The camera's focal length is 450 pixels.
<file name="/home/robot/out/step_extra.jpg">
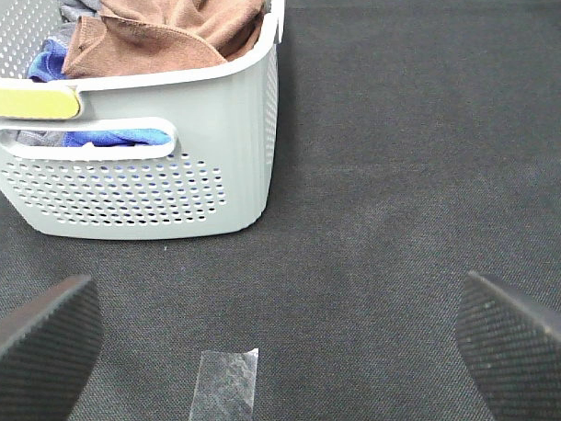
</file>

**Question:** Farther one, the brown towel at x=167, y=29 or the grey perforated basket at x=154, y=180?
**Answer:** The brown towel is further.

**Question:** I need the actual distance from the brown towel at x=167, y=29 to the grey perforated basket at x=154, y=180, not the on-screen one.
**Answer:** That's roughly 17.1 centimetres.

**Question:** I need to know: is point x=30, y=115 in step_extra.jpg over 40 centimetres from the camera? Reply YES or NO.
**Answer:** NO

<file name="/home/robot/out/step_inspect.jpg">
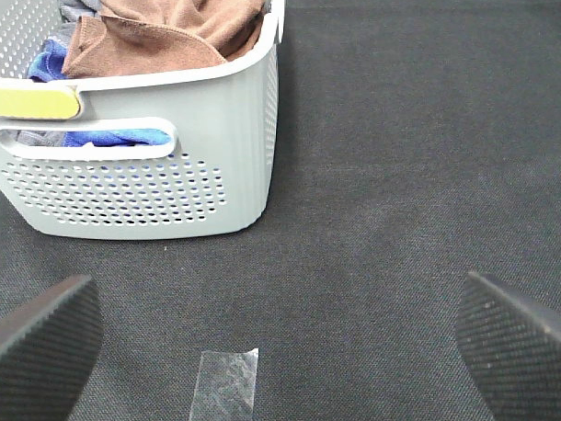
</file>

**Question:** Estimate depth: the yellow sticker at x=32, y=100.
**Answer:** It's about 27.0 centimetres away.

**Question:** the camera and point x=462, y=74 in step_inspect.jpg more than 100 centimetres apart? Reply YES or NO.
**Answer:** NO

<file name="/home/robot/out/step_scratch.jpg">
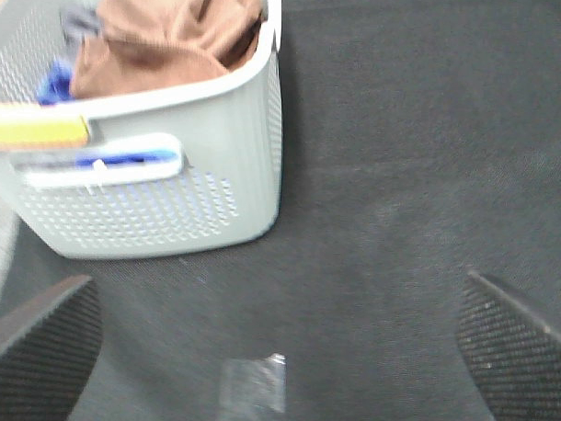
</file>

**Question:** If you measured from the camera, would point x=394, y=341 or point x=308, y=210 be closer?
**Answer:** Should be point x=394, y=341.

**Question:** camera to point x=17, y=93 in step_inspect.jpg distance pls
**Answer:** It's 26.7 centimetres away.

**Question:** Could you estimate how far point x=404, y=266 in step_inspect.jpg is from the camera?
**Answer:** About 40.2 centimetres from the camera.

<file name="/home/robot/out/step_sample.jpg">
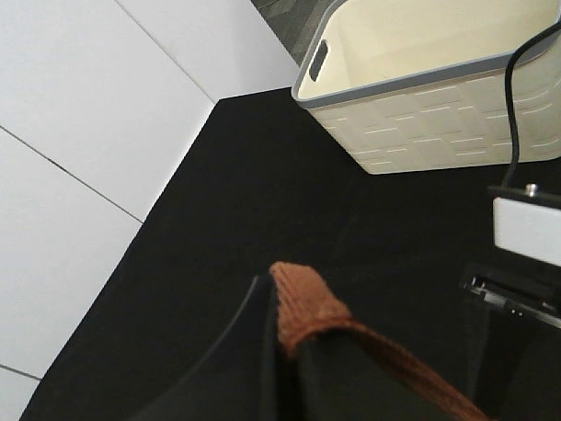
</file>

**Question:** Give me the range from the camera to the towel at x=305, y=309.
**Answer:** I'd estimate 9.7 centimetres.

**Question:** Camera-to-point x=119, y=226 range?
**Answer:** I'd say 113.3 centimetres.

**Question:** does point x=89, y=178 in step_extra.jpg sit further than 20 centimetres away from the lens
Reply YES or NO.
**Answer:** YES

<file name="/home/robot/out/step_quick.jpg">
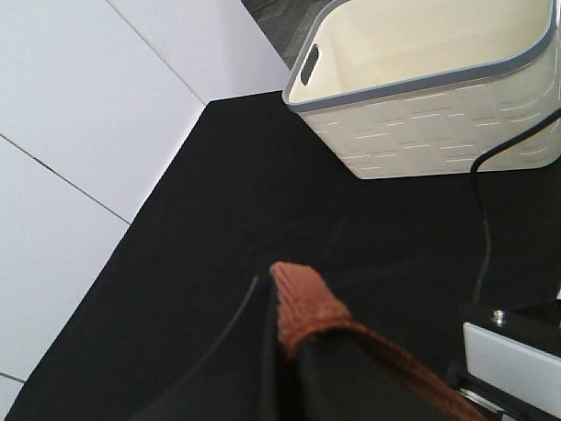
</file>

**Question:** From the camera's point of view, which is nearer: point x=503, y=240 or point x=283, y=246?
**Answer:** Point x=503, y=240 sits closer.

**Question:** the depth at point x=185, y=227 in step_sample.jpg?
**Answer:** Looks like 103.6 centimetres.

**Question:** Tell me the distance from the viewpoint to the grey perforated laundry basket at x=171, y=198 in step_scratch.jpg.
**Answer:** It's about 35.8 centimetres away.

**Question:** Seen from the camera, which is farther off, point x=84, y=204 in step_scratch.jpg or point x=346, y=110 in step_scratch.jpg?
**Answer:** That's point x=346, y=110 in step_scratch.jpg.

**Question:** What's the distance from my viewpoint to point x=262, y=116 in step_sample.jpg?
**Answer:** It's about 110.0 centimetres away.

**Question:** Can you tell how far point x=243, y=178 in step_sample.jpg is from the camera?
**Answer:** Its depth is about 100.3 centimetres.

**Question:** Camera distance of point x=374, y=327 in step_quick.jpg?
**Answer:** Its depth is about 61.7 centimetres.

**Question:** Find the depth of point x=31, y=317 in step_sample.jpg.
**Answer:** About 101.1 centimetres.

